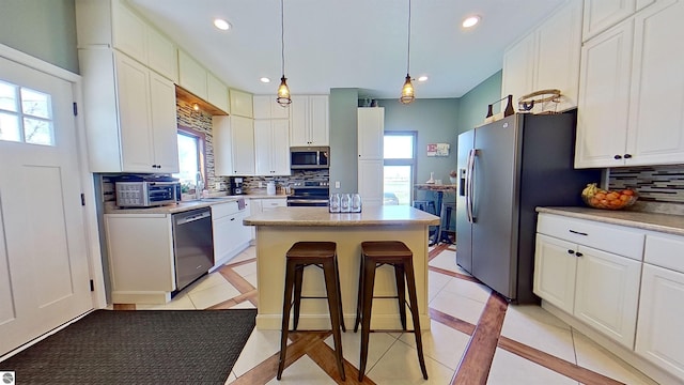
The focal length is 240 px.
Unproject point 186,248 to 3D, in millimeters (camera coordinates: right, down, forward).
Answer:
(-1646, 594, 2492)

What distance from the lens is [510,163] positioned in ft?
6.96

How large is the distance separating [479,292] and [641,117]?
1.88m

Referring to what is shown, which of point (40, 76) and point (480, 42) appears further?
point (480, 42)

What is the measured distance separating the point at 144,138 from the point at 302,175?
2554 millimetres

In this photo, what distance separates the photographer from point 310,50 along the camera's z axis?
111 inches

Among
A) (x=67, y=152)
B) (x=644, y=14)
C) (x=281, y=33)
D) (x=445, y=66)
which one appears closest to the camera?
(x=644, y=14)

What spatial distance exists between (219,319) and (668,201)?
362 cm

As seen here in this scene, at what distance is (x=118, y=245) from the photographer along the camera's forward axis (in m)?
2.22

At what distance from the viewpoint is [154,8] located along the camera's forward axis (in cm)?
212

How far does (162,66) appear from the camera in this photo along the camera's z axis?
2537 mm

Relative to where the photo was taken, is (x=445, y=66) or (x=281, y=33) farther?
(x=445, y=66)

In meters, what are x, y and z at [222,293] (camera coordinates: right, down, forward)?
(-1.25, 1.06, 2.48)

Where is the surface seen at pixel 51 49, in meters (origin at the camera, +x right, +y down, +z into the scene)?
(-2.28, -1.12, 1.85)

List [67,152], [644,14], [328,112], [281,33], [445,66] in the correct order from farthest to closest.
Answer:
[328,112], [445,66], [281,33], [67,152], [644,14]

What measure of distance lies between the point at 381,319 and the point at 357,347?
292mm

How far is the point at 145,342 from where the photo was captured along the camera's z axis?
1.72 m

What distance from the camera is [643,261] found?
4.53 ft

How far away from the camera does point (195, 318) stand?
79.9 inches

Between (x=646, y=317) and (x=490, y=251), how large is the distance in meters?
1.08

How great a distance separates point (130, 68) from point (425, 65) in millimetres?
3335

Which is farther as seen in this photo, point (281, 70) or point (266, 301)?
point (281, 70)

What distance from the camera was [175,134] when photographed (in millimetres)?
2736
